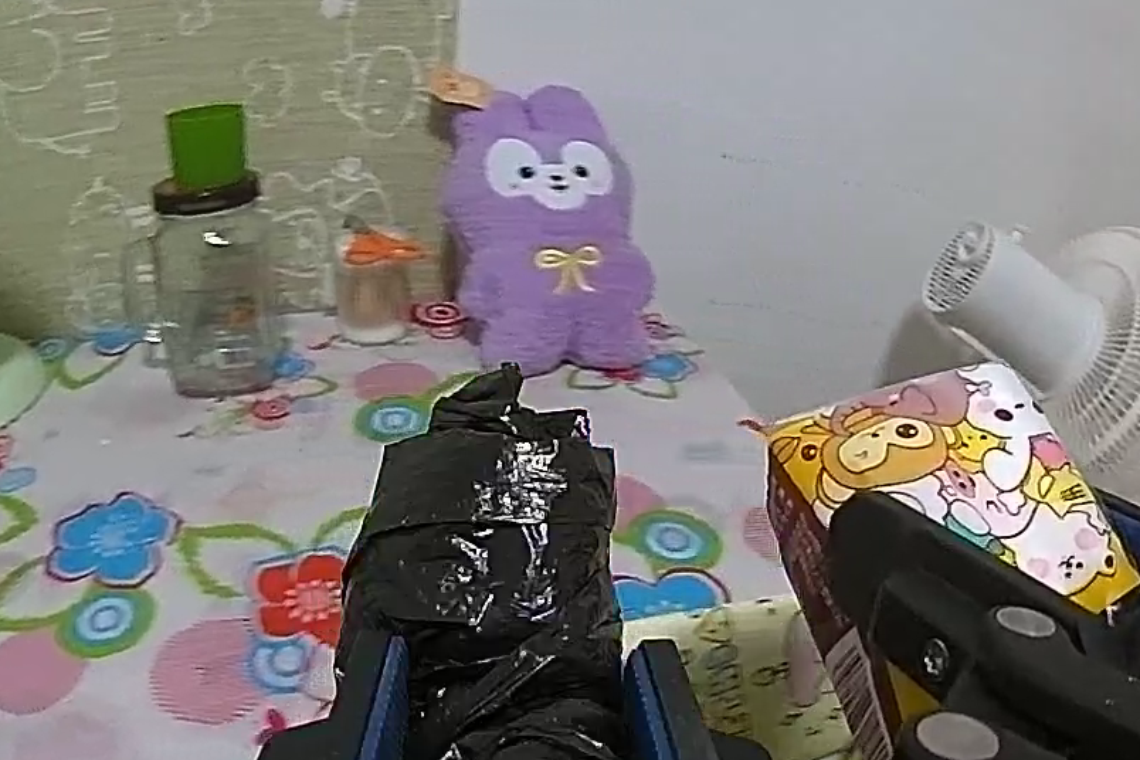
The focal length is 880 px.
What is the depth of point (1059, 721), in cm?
6.4
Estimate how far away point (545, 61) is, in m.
0.637
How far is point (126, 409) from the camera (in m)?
0.547
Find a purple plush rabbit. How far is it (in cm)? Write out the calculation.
Location: (557, 282)
Opposite edges: (464, 249), (628, 219)
Apparent size = sqrt((628 - 464)^2 + (249 - 219)^2) = 167 px
True size ≈ 11.7 cm
Depth = focal length * true size / apparent size = 880 * 11.7 / 167 = 61.7 cm
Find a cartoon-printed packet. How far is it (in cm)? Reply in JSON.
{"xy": [967, 448], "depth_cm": 13.0}
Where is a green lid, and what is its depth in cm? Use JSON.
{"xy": [203, 135], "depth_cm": 49.0}
